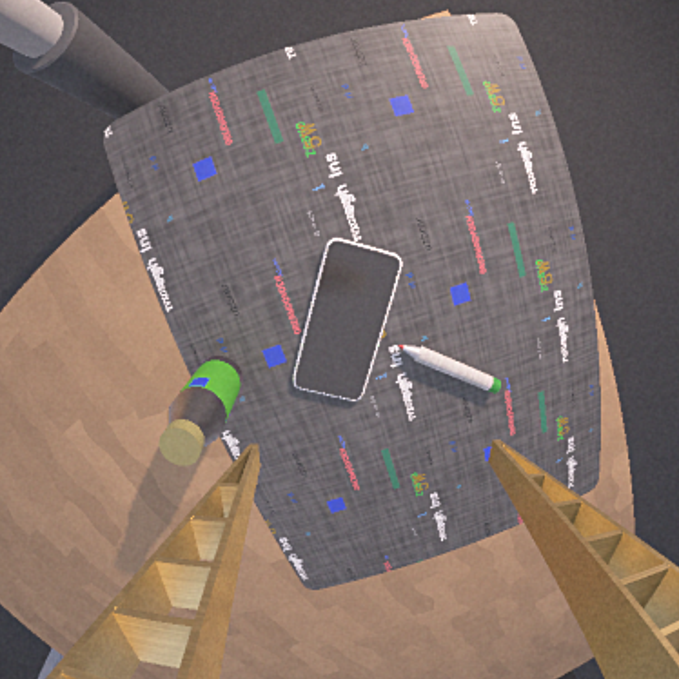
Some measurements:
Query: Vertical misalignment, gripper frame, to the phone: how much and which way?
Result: 0.3cm up
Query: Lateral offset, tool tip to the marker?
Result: 10.6cm to the right
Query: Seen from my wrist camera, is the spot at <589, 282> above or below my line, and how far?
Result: 4.8cm up
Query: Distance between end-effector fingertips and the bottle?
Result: 17.4cm
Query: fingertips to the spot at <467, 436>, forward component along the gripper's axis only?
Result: 24.6cm
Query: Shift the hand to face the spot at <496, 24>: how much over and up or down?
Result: 15.7cm to the right, 32.1cm up
